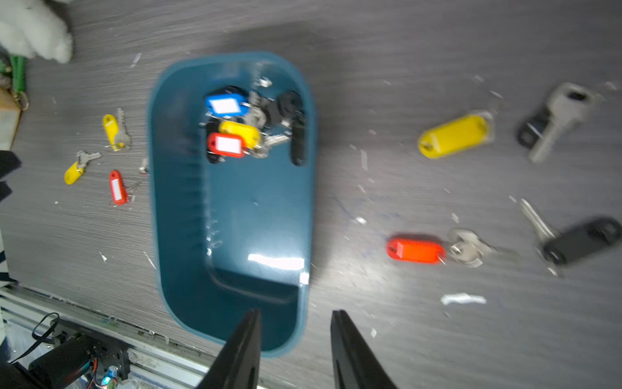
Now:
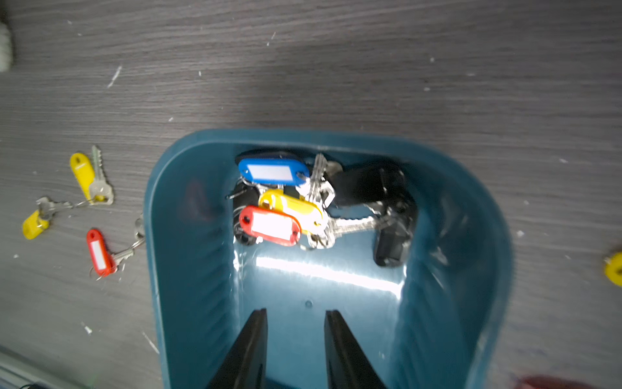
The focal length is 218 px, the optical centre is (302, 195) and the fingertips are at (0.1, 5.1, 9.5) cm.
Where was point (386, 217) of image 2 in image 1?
[294, 129]
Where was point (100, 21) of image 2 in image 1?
[129, 26]
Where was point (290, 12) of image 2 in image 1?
[238, 12]
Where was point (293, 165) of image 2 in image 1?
[237, 97]
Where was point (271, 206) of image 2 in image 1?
[227, 131]
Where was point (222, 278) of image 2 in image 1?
[197, 188]
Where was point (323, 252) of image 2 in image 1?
[261, 161]
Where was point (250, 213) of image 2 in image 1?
[215, 138]
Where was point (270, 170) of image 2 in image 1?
[225, 103]
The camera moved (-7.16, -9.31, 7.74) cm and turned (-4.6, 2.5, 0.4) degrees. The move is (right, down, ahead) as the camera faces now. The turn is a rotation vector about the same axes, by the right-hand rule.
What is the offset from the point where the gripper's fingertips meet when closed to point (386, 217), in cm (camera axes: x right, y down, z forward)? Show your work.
Same point in image 1: (294, 129)
Lens distortion: small, but non-square pixels can throw off triangulation
Depth ~ 13.4 cm
Right of the camera = (x - centre x) * depth / focal length = (386 - 302) * 13.4 / 218 = 5.2 cm
Down from the camera = (y - centre y) * depth / focal length = (217 - 195) * 13.4 / 218 = 1.4 cm
From the fingertips = (right, down, depth) - fingertips = (5.2, 1.4, 13.4) - (0.1, 5.1, 9.5) = (5.1, -3.7, 3.9) cm
Is that point where the fingertips would close? no
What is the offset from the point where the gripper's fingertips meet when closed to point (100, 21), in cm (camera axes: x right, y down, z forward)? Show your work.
Same point in image 1: (129, 26)
Lens distortion: small, but non-square pixels can throw off triangulation
Depth ~ 17.7 cm
Right of the camera ~ -16.4 cm
Down from the camera ~ -13.2 cm
From the fingertips = (right, down, depth) - fingertips = (-16.4, -13.2, 17.7) - (0.1, 5.1, 9.5) = (-16.5, -18.3, 8.2) cm
Is that point where the fingertips would close? no
